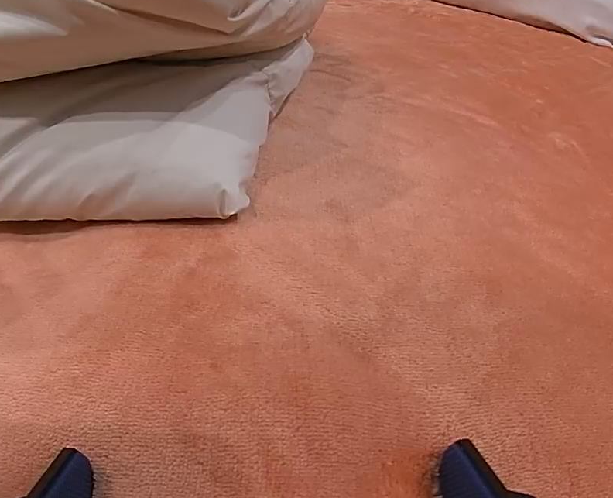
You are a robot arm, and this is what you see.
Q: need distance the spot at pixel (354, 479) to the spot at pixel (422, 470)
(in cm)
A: 1.9
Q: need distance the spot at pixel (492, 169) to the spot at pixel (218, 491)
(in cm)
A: 21.3
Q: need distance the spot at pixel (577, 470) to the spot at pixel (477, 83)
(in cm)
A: 32.2
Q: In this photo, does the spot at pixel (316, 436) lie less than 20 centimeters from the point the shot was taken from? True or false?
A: true
